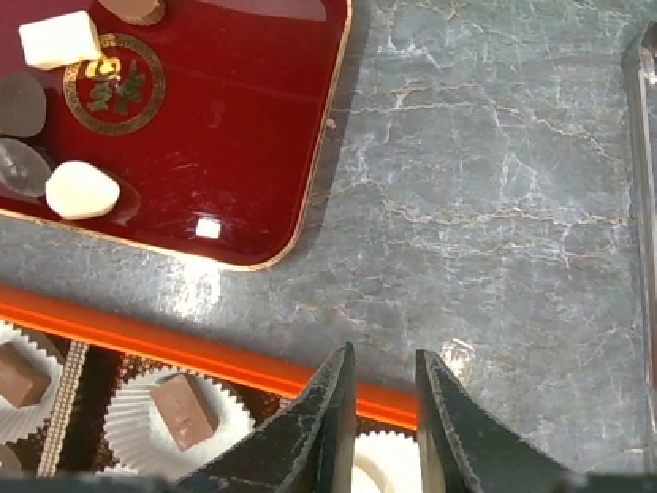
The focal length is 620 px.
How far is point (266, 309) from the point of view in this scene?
34.3 cm

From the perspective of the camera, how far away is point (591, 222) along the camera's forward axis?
328 millimetres

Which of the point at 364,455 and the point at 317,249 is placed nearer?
the point at 364,455

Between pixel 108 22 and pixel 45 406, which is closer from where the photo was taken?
pixel 45 406

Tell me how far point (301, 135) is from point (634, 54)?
0.19m

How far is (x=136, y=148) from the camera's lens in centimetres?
35.1

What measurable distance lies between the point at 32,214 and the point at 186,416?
0.452 feet

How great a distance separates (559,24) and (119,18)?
9.44 inches

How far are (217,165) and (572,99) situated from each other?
198 mm

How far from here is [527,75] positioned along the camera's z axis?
0.34m

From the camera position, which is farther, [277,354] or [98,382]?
[277,354]

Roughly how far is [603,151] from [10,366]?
0.34 meters

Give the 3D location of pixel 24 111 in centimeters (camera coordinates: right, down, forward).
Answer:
(-15.7, -6.9, 34.1)

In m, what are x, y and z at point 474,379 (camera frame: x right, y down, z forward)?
(0.080, 0.073, 0.331)

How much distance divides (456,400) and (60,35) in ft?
1.03

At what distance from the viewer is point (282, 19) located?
1.136 feet

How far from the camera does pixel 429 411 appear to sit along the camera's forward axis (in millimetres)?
113

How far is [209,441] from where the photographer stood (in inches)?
12.94

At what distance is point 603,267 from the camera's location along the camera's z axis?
32.7 cm

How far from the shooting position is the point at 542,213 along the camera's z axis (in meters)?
0.33

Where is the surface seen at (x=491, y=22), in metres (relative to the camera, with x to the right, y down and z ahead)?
(0.090, -0.123, 0.339)
